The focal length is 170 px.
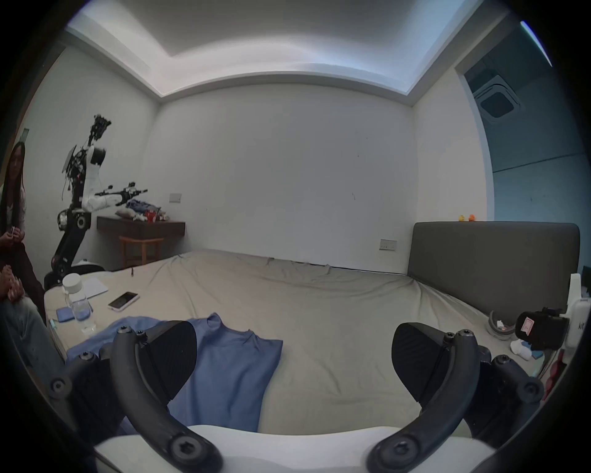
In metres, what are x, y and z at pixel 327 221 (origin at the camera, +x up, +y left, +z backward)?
(0.136, -0.274, -1.499)

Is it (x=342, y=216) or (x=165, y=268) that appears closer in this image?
(x=165, y=268)

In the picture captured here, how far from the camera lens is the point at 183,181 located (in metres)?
1.54

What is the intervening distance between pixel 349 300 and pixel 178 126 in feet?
7.98

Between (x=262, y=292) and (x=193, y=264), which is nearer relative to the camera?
(x=262, y=292)

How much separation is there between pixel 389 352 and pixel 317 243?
3.796 feet

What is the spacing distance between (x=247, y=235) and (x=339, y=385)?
1.41 meters

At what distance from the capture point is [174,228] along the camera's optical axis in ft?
4.66

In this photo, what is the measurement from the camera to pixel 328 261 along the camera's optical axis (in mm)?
1520

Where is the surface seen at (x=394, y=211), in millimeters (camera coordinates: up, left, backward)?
(238, -909, -1448)

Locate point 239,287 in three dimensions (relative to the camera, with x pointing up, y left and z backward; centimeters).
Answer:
(-24.5, 27.5, -80.5)

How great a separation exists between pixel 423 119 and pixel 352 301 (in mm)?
1856

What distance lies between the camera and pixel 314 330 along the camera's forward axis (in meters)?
0.53

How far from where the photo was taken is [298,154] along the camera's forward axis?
4.841 ft

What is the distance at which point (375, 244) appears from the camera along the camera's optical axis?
148.2cm

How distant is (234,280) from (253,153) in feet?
3.90

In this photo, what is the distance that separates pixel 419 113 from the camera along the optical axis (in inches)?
48.24

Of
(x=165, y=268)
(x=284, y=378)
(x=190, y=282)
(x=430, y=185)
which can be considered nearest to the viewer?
(x=284, y=378)

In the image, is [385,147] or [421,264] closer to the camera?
[421,264]

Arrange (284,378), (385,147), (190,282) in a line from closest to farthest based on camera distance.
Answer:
(284,378)
(190,282)
(385,147)

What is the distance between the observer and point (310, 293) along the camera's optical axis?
855 mm

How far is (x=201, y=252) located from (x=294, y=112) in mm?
1597

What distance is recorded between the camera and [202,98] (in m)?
1.49
